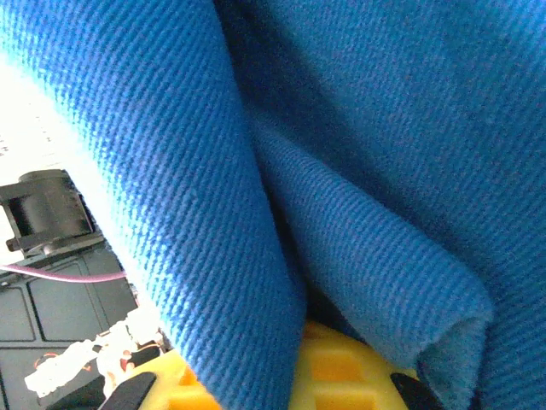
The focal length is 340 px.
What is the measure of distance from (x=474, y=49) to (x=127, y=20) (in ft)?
0.195

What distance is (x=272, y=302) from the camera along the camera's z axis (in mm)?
60

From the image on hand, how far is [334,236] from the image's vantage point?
0.209 ft

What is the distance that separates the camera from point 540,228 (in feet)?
0.201

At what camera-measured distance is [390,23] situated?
2.62 inches

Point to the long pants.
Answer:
[384,171]

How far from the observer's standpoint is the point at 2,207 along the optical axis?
1.057 ft

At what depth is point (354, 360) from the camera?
0.068m

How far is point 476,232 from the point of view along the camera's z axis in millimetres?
68

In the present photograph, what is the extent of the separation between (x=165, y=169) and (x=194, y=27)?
0.026 metres

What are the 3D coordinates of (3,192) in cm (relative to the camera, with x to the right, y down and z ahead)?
(-26.3, -1.6, 32.4)

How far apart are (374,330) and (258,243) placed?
2.6 cm

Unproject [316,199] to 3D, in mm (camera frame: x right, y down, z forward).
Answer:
(8, -2, 66)

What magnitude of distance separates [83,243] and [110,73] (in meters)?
0.372

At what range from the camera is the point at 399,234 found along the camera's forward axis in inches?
2.42
